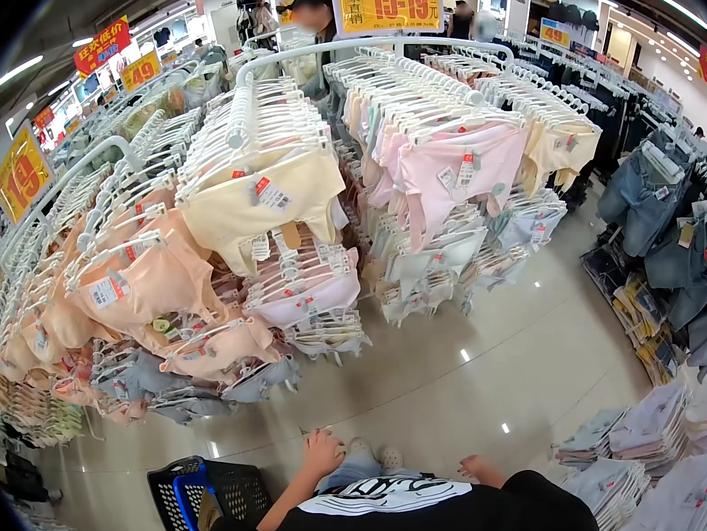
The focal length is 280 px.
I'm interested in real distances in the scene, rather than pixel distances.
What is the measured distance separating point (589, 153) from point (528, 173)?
242mm

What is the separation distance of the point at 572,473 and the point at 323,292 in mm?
1017

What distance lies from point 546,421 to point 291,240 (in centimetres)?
156.2

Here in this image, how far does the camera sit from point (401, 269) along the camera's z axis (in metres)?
0.787

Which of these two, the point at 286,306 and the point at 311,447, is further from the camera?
the point at 286,306

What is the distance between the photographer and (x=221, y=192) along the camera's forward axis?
414 millimetres

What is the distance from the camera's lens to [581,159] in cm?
57.7

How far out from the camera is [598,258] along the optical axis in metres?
1.467

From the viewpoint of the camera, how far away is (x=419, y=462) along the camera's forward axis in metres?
1.040

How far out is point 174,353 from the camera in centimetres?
59.0

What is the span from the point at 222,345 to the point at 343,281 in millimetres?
360

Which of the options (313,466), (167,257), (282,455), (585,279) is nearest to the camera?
(167,257)

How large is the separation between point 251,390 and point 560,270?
197.4cm

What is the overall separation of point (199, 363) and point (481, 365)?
133.0 cm

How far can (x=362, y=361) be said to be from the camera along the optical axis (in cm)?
138.5

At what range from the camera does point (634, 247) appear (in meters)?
0.978

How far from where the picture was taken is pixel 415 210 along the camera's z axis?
52.4 cm

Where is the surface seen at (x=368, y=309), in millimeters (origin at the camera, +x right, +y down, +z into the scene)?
(90, 266, 1654)

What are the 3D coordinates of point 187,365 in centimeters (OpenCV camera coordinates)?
(-45.8, 26.0, 61.9)

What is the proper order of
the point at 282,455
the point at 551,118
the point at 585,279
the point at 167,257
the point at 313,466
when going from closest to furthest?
1. the point at 167,257
2. the point at 313,466
3. the point at 551,118
4. the point at 282,455
5. the point at 585,279

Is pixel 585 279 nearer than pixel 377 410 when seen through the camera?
No

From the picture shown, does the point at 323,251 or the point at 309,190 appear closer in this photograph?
the point at 309,190

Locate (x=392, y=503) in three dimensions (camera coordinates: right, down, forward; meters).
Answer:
(0.038, 0.254, 0.215)
